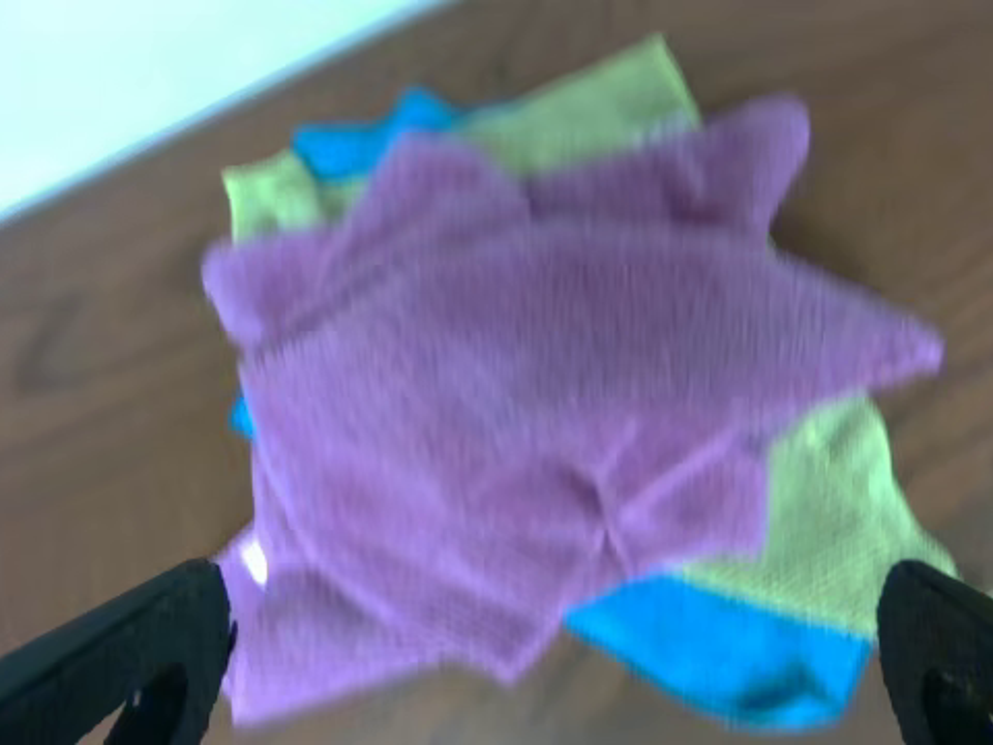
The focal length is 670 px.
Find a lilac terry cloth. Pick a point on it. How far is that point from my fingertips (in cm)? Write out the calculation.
Where the fingertips would meet: pixel (542, 615), depth ≈ 9.5 cm
Lilac terry cloth: pixel (543, 348), depth ≈ 23.3 cm
Ahead = object depth − fingertip depth = 23.3 − 9.5 = 13.8 cm
Right of the fingertips ≈ 0.0 cm
Down from the fingertips ≈ -4.2 cm
Straight-line distance = √(ahead² + right² + down²) = √(13.8² + 0.0² + (-4.2)²) = 14.4 cm
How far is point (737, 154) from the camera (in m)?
0.271
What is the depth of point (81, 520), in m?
0.309
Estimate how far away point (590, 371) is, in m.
0.230
